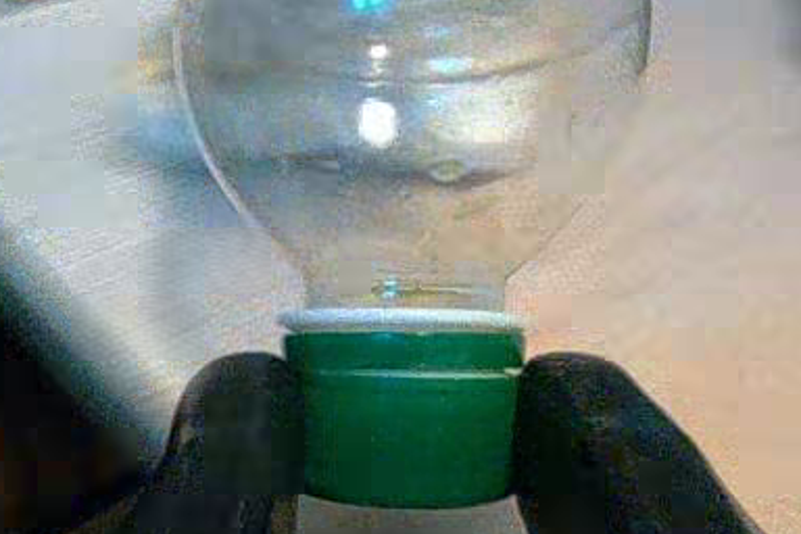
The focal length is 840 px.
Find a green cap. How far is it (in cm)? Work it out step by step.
Position in the image: (409, 411)
Edge pixels: (307, 420), (514, 420)
Apparent size = 514 - 307 = 207 px
Actual size ≈ 2.3 cm
Depth = focal length · actual size / apparent size = 840 · 2.3 / 207 = 9.3 cm
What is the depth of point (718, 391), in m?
0.141
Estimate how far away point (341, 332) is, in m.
0.094
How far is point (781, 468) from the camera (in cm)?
12.8
